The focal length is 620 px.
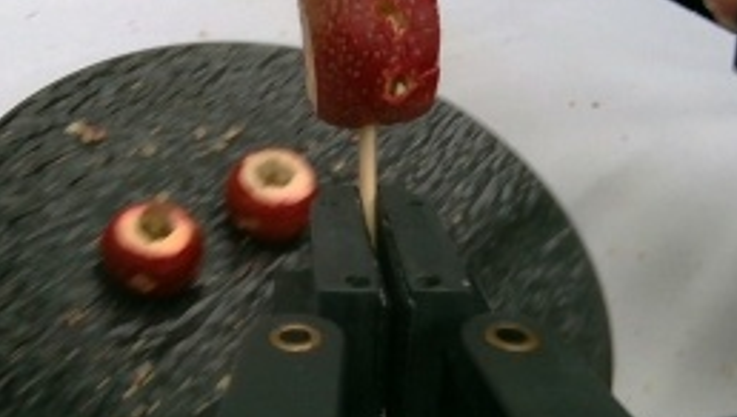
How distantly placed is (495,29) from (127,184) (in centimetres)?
25.5

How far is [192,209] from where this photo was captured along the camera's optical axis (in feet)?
0.676

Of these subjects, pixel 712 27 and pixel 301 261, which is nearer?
pixel 301 261

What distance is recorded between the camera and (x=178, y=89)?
0.237 m

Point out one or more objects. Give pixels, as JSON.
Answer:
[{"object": "wooden skewer", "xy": [364, 167]}]

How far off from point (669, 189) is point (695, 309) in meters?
0.073

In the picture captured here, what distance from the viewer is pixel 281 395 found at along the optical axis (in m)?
0.062

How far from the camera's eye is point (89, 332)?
16.2cm

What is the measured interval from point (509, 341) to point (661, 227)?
0.238 m

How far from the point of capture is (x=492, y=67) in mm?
346

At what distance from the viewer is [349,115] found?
91 millimetres

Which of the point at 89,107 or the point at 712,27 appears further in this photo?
the point at 712,27

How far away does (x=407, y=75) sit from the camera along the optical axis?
3.44 inches

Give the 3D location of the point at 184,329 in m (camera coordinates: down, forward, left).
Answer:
(0.035, 0.174, 0.053)

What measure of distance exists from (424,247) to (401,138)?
170 mm

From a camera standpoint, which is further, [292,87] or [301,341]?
[292,87]

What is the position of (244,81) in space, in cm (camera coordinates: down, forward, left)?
(-5.3, 25.1, 5.2)

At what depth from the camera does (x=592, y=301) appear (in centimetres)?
21.0
